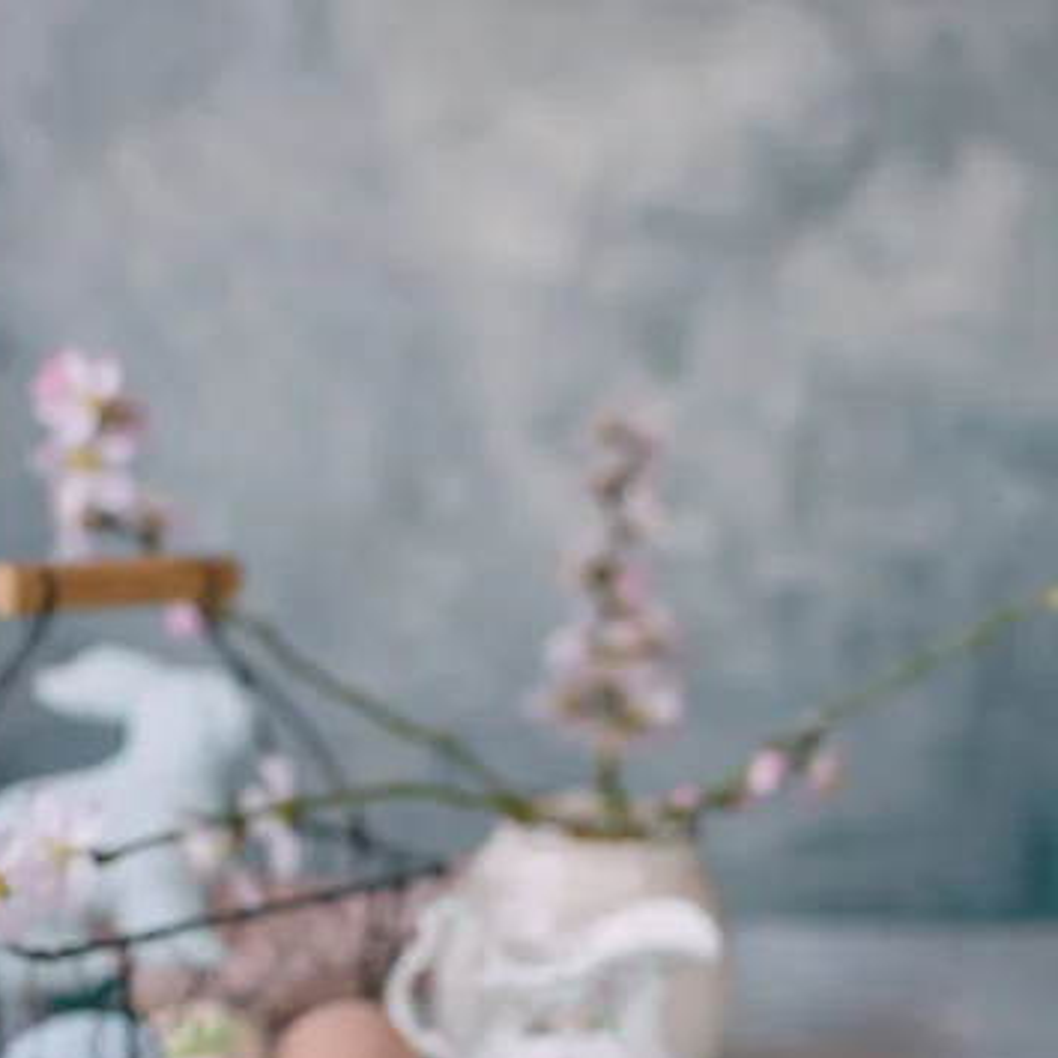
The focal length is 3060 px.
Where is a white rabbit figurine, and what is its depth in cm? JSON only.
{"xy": [141, 790], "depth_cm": 96.8}
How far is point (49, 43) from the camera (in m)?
1.156
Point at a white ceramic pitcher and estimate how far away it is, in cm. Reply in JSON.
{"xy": [557, 996], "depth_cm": 89.0}
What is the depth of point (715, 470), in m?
1.187
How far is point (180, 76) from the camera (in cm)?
116.0
